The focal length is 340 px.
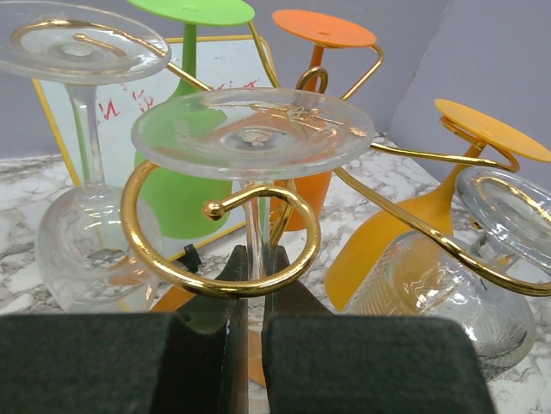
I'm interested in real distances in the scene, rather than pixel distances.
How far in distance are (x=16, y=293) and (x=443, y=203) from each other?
46.5 centimetres

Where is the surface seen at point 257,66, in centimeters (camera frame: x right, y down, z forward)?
(-3.3, -23.2, 54.2)

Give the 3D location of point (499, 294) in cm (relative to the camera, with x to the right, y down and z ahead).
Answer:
(9.2, 3.4, 13.8)

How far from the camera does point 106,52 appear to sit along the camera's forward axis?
13.6 centimetres

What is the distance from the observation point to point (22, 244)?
17.43 inches

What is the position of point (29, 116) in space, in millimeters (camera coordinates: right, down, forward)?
(-398, -152, 533)

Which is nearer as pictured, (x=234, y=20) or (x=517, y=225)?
(x=517, y=225)

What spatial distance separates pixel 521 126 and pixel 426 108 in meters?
0.237

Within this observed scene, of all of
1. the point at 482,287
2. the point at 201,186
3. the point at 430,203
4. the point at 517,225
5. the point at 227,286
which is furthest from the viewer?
the point at 201,186

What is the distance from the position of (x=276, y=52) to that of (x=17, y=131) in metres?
0.473

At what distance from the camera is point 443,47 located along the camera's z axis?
80.9 centimetres

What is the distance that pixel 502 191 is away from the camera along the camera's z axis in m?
0.130

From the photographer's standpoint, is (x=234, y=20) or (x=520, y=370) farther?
(x=520, y=370)

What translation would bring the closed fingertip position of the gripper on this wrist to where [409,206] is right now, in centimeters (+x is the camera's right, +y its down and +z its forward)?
(10.2, -2.2, 9.6)

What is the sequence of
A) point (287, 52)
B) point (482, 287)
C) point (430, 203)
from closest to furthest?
point (482, 287) < point (430, 203) < point (287, 52)

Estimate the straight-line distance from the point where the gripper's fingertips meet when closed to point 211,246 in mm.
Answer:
381

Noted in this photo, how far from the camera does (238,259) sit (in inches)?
4.92

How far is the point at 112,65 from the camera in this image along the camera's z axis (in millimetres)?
132

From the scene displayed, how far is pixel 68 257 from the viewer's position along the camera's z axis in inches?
7.10

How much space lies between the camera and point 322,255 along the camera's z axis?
55.6 centimetres

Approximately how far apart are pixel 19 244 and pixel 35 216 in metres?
0.053

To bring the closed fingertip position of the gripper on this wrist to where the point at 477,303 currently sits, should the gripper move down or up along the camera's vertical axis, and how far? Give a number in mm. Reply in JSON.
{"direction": "down", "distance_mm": 18}

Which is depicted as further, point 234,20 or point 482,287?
point 234,20

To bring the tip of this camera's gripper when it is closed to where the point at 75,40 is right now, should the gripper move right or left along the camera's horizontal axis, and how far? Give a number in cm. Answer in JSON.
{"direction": "left", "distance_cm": 7.5}

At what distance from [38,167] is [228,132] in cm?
59.1

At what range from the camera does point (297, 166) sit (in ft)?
0.295

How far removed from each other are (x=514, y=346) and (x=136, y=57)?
0.638 feet
